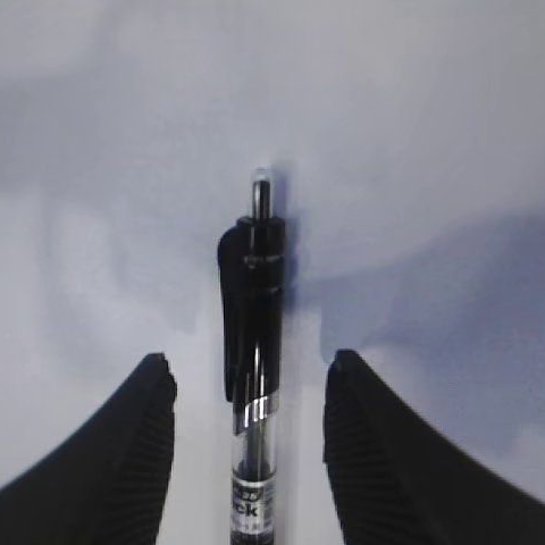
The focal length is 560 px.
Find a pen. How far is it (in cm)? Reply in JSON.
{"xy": [253, 374], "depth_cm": 13.4}
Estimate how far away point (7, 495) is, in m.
0.07
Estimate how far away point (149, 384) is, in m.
0.10
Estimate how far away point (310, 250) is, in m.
0.13
